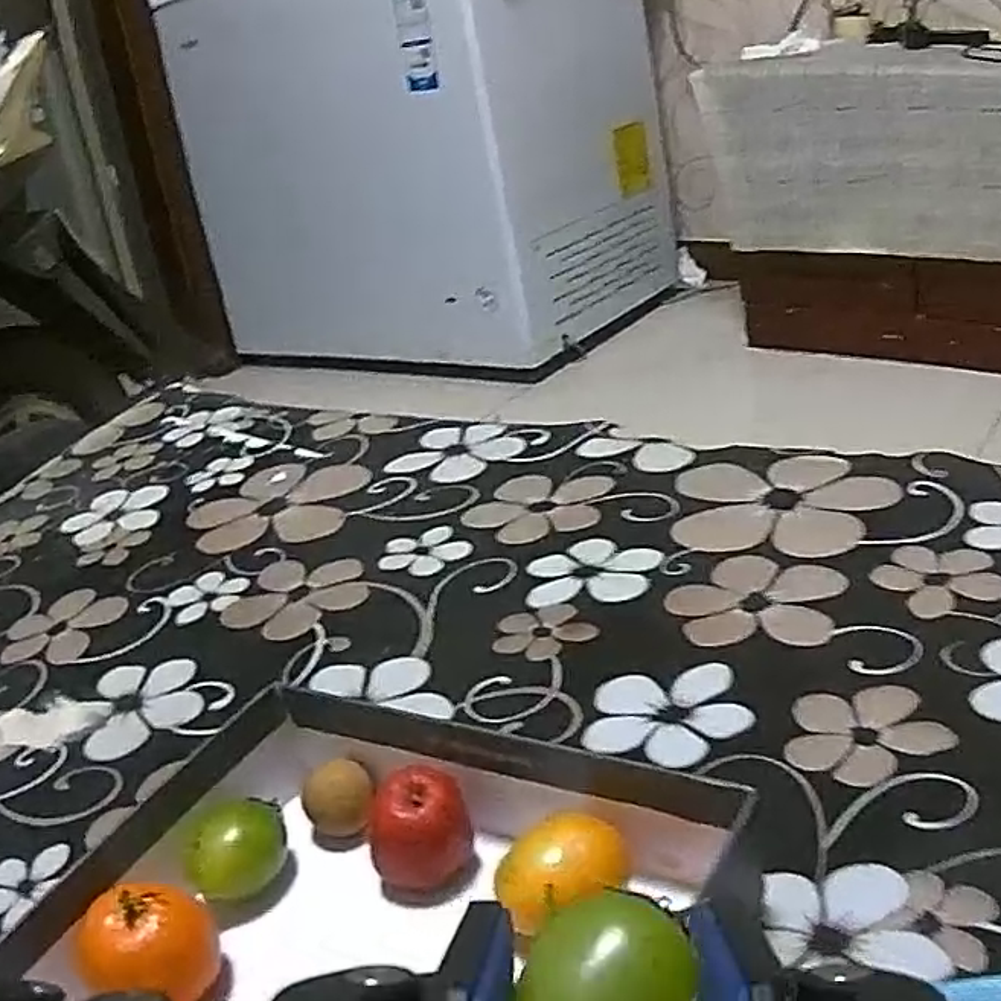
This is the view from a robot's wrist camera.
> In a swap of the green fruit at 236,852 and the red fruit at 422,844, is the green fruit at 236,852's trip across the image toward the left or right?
right
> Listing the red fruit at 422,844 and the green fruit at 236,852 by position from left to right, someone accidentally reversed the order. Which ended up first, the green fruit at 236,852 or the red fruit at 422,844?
the red fruit
